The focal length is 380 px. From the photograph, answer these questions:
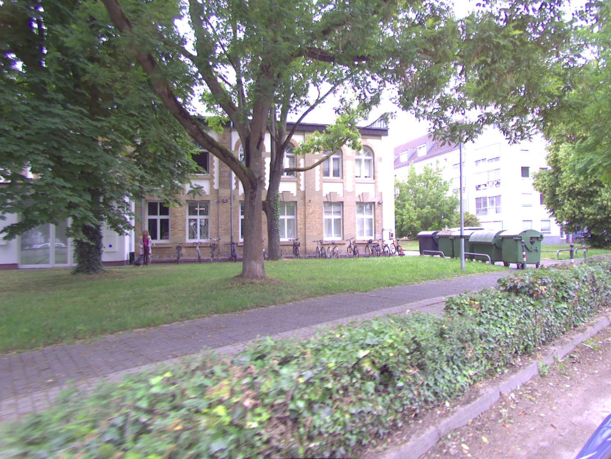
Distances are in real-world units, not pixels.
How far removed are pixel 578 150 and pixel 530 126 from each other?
12.1 metres

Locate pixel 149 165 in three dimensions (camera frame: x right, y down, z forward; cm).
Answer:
(-600, -239, 1486)

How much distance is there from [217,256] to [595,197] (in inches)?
1049

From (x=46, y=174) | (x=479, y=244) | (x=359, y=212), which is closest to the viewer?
(x=46, y=174)

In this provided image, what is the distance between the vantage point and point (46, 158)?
9.46m

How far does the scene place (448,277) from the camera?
35.2 ft

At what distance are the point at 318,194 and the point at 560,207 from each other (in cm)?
2054

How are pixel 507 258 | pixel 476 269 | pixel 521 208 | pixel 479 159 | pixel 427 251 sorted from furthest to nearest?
pixel 479 159 → pixel 521 208 → pixel 427 251 → pixel 507 258 → pixel 476 269

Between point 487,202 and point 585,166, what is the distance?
3341 cm

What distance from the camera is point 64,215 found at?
8.33m

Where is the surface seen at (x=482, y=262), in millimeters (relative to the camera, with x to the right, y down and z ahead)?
(6996, 1260, 14694)

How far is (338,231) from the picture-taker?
23.7 meters

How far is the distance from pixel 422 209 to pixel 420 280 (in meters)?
30.3

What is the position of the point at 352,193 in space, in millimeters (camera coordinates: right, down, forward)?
(2938, -2120, 23244)

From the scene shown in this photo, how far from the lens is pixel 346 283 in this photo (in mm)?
9230

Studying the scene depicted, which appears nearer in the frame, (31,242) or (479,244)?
(479,244)

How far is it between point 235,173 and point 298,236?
13.8 metres

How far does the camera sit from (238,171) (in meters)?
8.75

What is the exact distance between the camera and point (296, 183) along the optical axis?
887 inches

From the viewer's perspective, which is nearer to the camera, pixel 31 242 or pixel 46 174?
pixel 46 174

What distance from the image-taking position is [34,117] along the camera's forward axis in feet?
29.4

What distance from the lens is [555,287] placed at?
16.1 ft

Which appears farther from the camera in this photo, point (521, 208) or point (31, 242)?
point (521, 208)
